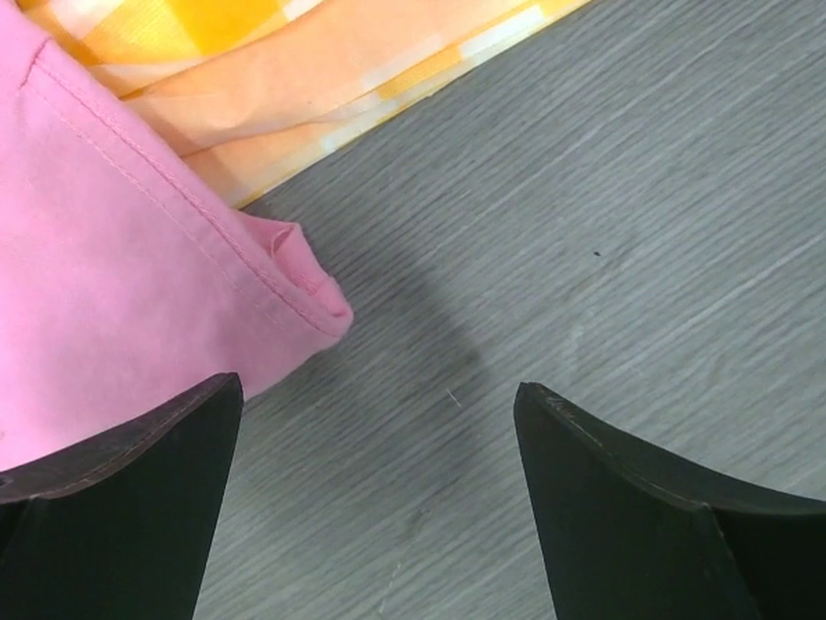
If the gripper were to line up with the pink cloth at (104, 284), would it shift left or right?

Left

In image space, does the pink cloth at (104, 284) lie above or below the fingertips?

Above

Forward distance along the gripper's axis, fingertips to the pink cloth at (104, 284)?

24 mm

